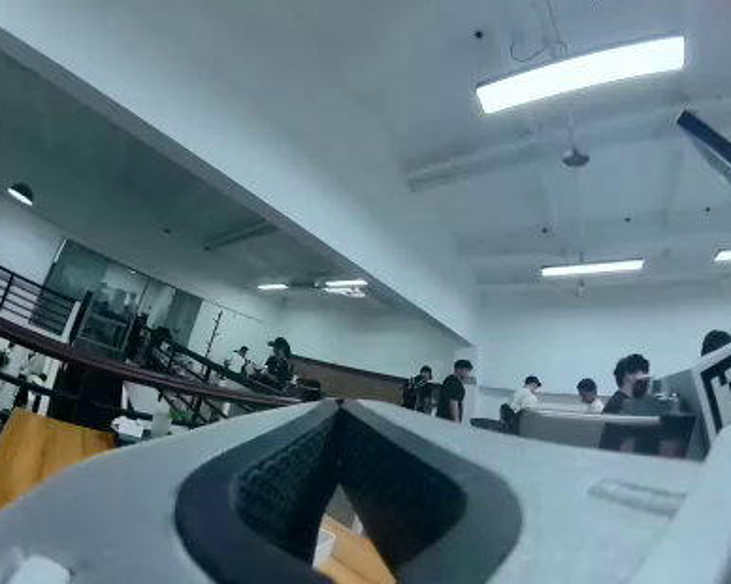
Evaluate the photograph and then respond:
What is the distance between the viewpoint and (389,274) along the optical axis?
2.96 meters

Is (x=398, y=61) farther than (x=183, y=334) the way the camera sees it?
No

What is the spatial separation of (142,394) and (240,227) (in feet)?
11.12

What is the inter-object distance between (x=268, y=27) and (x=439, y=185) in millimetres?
2399

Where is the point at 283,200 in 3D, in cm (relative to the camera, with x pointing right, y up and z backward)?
(-59.2, 66.1, -193.6)

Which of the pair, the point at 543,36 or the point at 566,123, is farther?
the point at 566,123

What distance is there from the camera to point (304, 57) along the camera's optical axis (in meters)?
1.99

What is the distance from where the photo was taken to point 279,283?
5.83 meters

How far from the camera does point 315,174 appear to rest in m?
2.21

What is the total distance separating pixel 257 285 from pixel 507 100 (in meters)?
5.58

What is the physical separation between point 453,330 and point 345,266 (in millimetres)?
2328

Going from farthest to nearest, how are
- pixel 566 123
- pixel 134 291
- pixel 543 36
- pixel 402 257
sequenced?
1. pixel 134 291
2. pixel 402 257
3. pixel 566 123
4. pixel 543 36

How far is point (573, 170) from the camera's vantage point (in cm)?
258.5

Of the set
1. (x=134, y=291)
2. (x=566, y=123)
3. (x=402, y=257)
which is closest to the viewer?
(x=566, y=123)

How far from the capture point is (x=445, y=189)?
3.33 m

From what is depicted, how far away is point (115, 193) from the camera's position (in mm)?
3859

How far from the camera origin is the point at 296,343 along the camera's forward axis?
19.775ft

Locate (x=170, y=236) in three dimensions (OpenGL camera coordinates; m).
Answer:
(-3.861, 1.052, -4.836)

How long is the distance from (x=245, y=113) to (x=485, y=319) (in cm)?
488.7

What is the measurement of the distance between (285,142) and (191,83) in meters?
0.81

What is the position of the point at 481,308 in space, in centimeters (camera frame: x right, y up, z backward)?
(216.8, -31.9, -518.0)

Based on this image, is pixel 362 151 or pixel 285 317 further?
pixel 285 317

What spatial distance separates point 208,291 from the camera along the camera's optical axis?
214.06 inches
